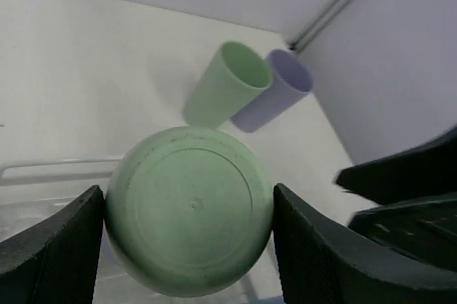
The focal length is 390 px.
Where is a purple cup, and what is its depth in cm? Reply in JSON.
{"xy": [264, 110], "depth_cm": 61.2}
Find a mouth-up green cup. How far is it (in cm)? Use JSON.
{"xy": [238, 88], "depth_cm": 51.5}
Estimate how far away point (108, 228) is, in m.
0.128
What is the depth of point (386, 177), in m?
0.293
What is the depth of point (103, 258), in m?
0.423
